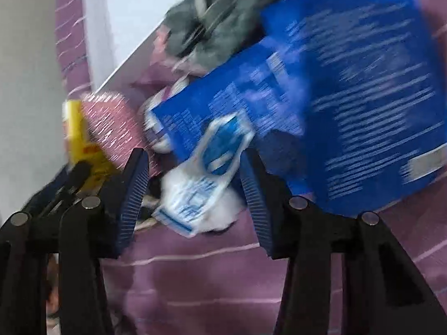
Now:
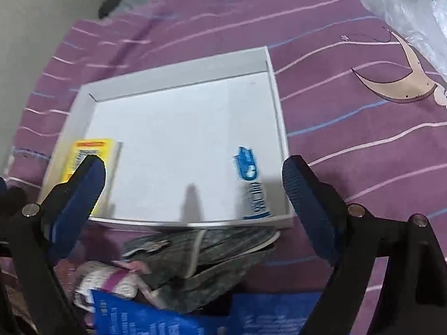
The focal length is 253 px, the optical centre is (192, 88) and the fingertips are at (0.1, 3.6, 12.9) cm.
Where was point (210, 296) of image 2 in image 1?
[237, 23]
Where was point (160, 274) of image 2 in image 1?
[181, 27]
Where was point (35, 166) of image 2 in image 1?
[81, 69]
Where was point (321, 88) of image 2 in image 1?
out of view
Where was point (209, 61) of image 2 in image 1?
out of view
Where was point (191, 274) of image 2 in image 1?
[205, 9]
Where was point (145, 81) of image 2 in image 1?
out of view
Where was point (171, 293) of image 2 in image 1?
[204, 48]
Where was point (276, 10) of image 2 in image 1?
out of view
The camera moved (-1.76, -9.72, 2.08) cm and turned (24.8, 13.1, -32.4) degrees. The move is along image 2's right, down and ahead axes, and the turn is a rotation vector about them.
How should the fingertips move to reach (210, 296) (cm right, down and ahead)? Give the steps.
Match in image 1: (237, 23)
Lens distortion: too large to triangulate
Depth ≈ 11.9 cm
Right of the camera ≈ 1.2 cm
Down from the camera ≈ 13.0 cm
Offset = (right, down, depth) − fingertips = (1.2, 13.0, 11.9) − (0.1, 3.6, 12.9) = (1.1, 9.4, -1.0) cm
Between the fingers? no
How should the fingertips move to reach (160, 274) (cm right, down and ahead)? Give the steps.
Match in image 1: (181, 27)
Lens distortion: too large to triangulate
Depth ≈ 12.6 cm
Right of the camera ≈ -2.0 cm
Down from the camera ≈ 11.6 cm
Offset = (right, down, depth) − fingertips = (-2.0, 11.6, 12.6) − (0.1, 3.6, 12.9) = (-2.1, 8.0, -0.3) cm
Between the fingers? no
